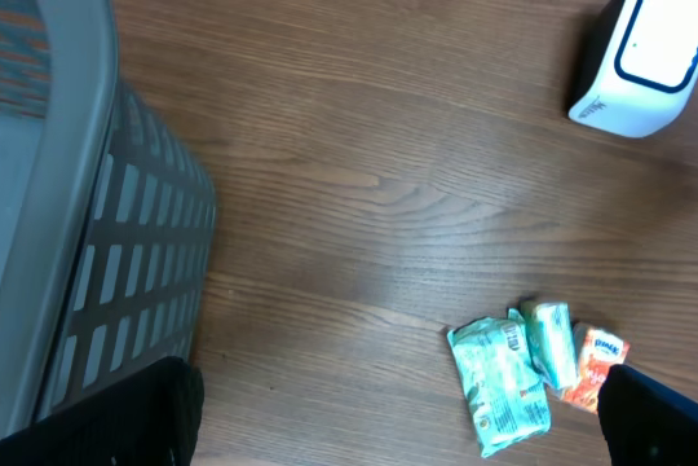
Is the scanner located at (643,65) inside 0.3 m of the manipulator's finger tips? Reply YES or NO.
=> NO.
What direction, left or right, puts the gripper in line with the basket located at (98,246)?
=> Left.
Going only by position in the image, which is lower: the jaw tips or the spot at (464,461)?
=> The spot at (464,461).
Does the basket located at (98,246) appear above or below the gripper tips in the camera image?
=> Above.
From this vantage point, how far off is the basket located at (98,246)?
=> About 0.166 m.
